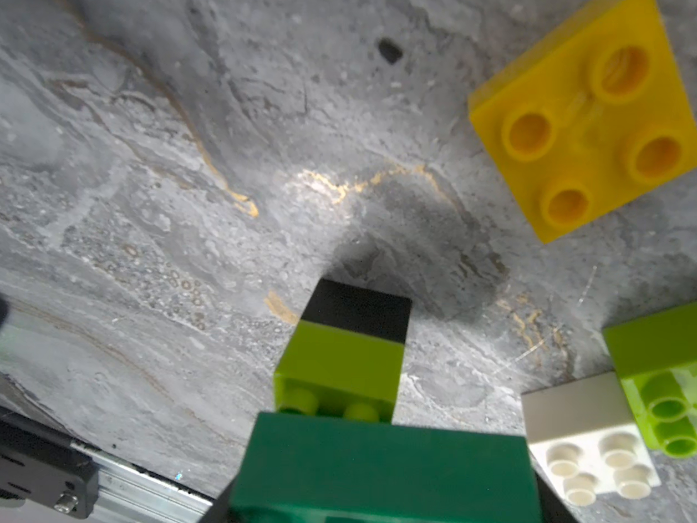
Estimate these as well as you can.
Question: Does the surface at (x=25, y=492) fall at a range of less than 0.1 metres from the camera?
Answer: No

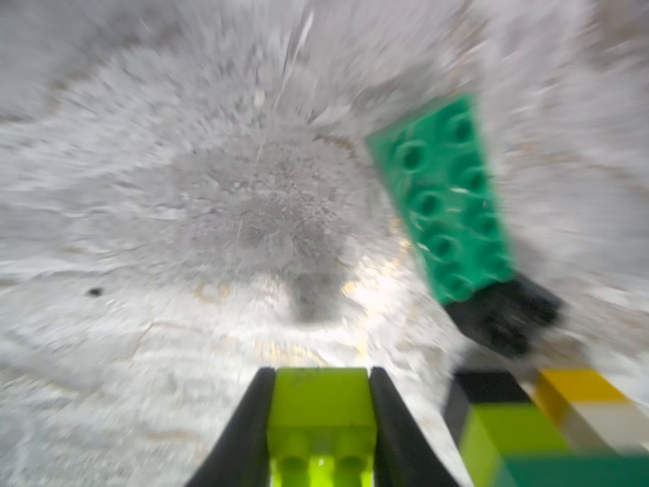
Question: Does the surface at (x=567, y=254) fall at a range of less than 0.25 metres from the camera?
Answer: Yes

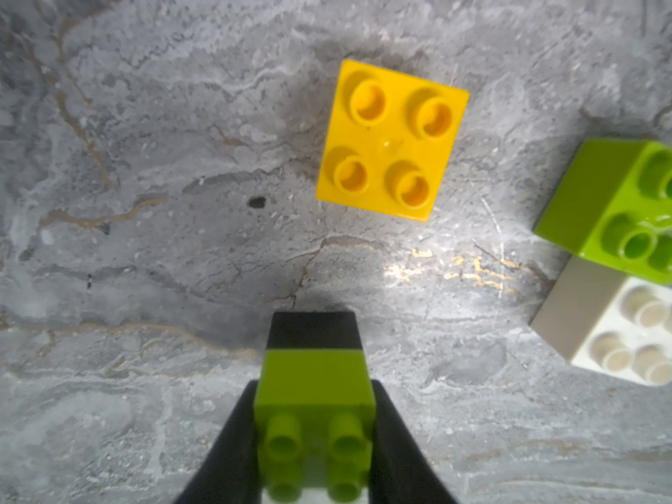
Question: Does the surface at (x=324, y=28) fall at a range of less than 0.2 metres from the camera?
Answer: Yes

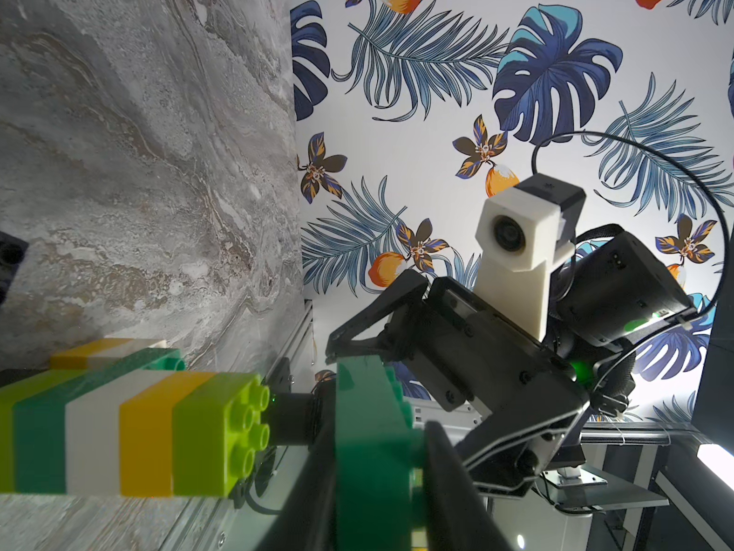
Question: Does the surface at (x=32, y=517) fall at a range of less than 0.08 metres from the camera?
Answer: No

